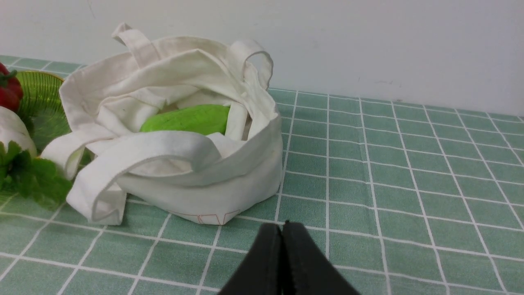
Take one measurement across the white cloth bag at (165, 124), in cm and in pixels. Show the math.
Physical span ≈ 18.8 cm
Edge pixels: (69, 124), (281, 124)
Apparent span = 281 - 69 = 212 px
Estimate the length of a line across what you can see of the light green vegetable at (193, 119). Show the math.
Physical span ≈ 9.0 cm
Edge pixels: (147, 119), (226, 119)
Apparent span = 226 - 147 = 79 px
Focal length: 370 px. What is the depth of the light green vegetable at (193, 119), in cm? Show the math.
Distance from the camera = focal length × physical span / apparent span = 370 × 9.0 / 79 = 42.2 cm
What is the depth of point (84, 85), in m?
0.39
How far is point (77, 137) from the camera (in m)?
0.31
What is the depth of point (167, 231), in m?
0.33
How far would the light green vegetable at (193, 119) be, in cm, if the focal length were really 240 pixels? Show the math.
Distance from the camera = focal length × physical span / apparent span = 240 × 9.0 / 79 = 27.3 cm
